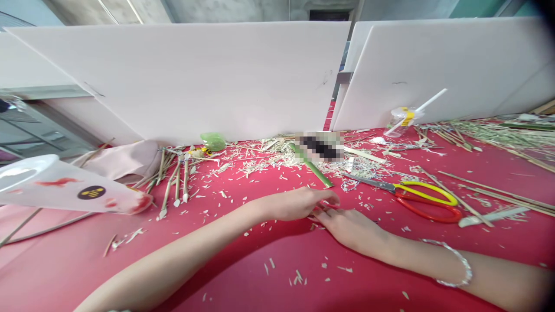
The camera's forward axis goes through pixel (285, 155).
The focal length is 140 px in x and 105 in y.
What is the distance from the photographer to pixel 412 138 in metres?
0.529

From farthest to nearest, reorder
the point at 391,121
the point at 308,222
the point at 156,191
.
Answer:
1. the point at 391,121
2. the point at 156,191
3. the point at 308,222

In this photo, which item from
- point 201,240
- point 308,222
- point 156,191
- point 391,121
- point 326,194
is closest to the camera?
point 201,240

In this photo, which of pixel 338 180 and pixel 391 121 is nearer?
pixel 338 180

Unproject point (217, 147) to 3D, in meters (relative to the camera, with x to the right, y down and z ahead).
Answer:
(-0.251, -0.038, 0.504)

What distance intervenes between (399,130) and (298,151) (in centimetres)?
42.0

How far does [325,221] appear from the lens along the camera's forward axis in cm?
23.0

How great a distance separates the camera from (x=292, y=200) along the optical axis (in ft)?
0.667

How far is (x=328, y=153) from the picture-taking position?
0.440m

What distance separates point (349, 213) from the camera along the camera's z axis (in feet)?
0.762

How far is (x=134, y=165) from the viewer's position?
1.205 ft

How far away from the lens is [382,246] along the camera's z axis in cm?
19.8

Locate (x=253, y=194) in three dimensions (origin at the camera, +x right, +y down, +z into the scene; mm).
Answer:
(-77, 127, 329)

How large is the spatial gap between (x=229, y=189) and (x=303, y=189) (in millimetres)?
213

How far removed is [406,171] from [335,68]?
42.4cm

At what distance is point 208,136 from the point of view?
0.473 meters

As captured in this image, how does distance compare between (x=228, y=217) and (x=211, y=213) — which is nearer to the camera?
(x=228, y=217)

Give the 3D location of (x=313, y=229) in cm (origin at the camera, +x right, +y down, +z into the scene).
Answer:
(5.3, 18.5, 25.6)

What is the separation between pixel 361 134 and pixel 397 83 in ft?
0.786

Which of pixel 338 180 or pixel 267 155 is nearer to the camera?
pixel 338 180

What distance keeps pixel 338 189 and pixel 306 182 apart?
0.262 feet

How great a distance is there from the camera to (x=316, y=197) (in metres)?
0.213

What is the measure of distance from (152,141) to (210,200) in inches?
14.66
